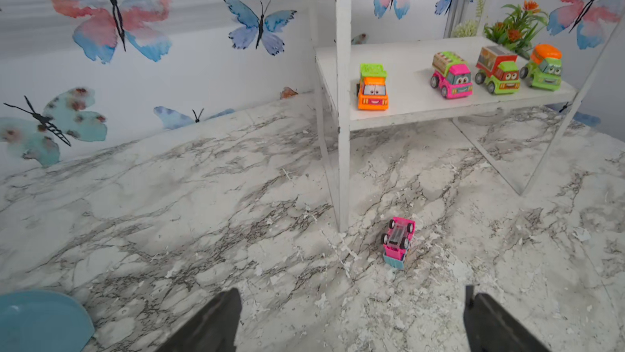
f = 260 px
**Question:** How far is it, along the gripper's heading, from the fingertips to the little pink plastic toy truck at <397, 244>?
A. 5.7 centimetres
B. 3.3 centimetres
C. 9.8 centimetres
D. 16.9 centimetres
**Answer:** D

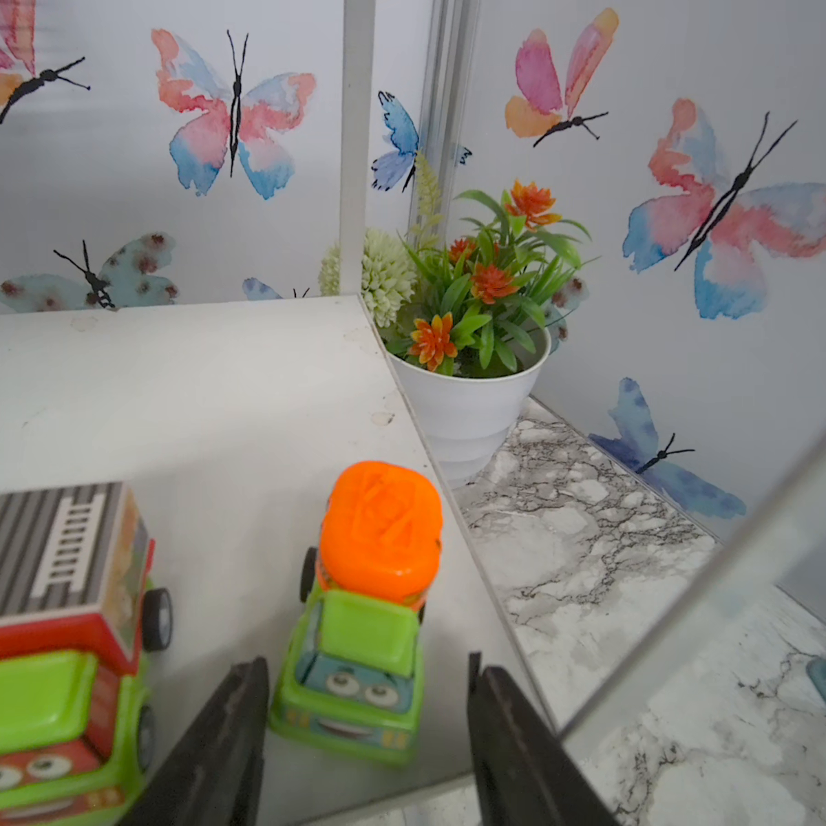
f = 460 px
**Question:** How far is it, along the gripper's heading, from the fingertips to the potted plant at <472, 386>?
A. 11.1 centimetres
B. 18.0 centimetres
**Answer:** B

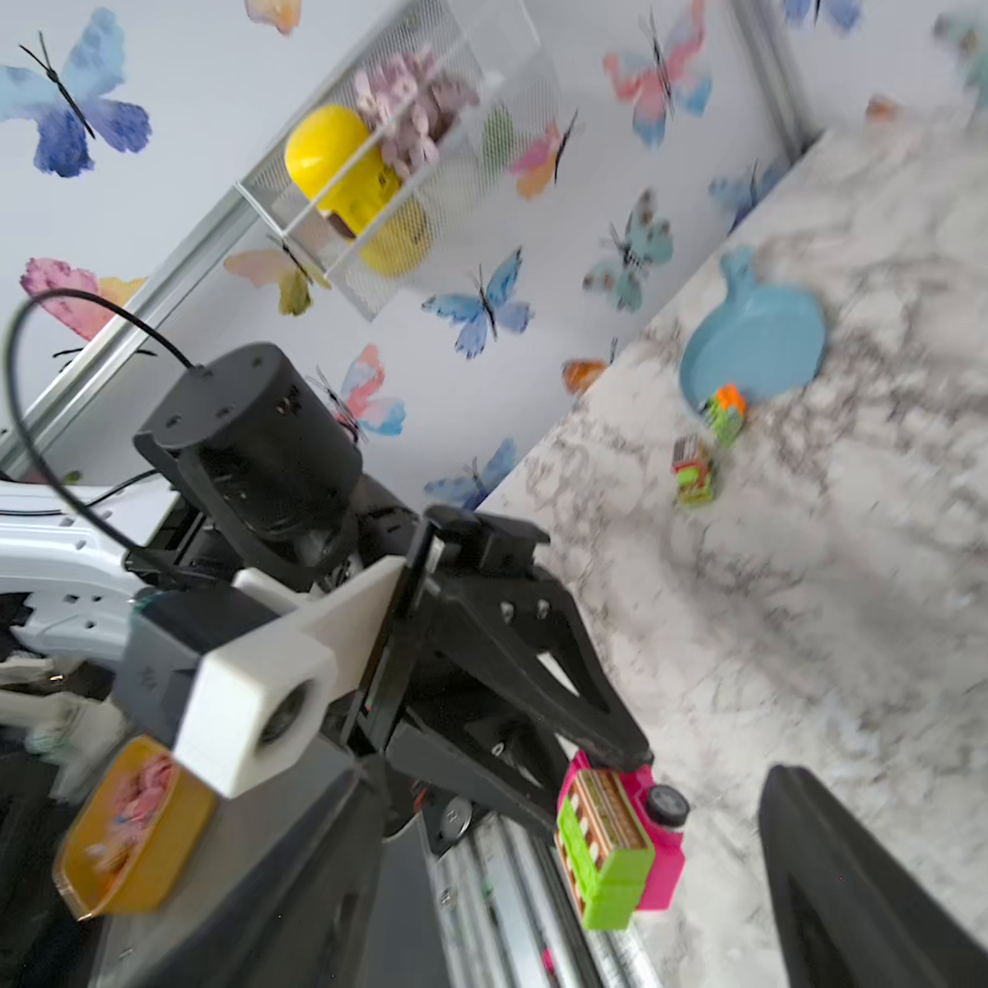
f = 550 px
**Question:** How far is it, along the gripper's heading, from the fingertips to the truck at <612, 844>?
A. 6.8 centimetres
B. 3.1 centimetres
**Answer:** B

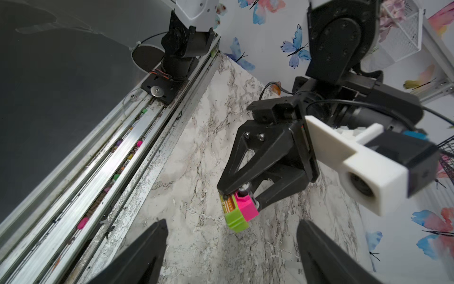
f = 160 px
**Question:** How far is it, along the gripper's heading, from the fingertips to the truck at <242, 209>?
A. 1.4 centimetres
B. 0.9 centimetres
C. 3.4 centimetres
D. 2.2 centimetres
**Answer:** C

